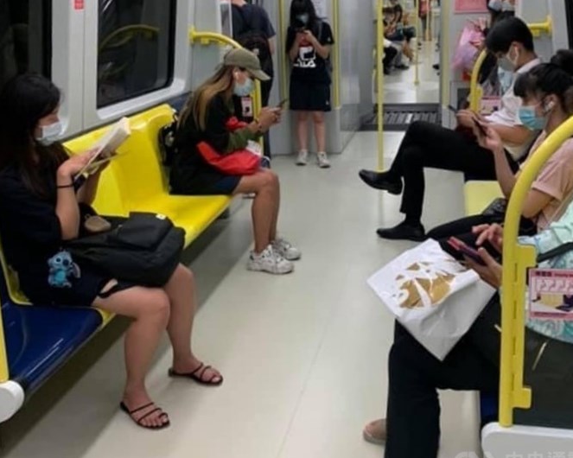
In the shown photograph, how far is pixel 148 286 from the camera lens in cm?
311

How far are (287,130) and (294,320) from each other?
4.14 metres

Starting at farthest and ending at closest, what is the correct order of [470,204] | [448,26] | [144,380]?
[448,26]
[470,204]
[144,380]

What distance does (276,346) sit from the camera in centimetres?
389

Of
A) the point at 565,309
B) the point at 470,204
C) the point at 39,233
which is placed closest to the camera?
the point at 565,309

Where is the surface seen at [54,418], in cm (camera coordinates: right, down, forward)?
(-89, 73, 326)

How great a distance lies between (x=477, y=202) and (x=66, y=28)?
7.09 ft

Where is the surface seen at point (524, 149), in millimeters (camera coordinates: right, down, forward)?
(1180, -397, 4176)

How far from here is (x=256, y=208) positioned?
16.0 feet

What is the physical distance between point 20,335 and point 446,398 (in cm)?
163

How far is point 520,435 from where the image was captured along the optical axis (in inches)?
83.5

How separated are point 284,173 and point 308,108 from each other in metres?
0.69

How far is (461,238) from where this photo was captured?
10.6 ft

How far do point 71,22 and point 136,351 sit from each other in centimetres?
164

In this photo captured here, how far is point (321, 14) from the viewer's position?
783 cm

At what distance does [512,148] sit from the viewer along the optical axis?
4196 millimetres

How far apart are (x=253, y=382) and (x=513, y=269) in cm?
178

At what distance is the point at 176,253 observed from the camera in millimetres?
3188

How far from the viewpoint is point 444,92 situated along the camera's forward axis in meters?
8.01

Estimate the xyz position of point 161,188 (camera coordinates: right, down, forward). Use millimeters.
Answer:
(-704, -226, 4767)

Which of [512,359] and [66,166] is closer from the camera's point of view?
[512,359]

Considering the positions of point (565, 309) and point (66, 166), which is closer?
point (565, 309)

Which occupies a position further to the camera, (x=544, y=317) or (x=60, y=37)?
(x=60, y=37)
